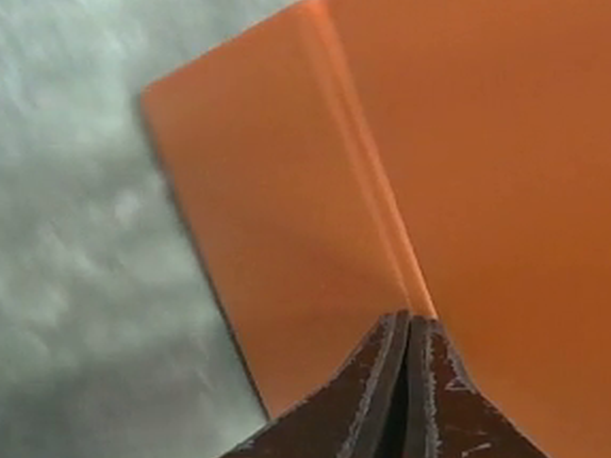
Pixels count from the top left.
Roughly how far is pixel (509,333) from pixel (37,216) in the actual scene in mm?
105
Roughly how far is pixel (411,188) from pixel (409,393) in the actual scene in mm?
53
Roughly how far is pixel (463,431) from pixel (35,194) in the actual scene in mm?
129
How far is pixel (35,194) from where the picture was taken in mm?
190
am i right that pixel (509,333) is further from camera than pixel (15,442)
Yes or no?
no
